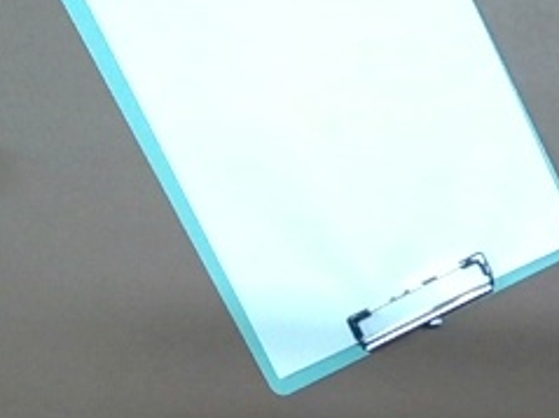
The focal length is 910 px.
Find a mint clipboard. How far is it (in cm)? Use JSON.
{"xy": [277, 19], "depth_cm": 54.8}
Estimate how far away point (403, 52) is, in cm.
54.9
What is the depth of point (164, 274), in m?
0.576
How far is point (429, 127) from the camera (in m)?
0.555
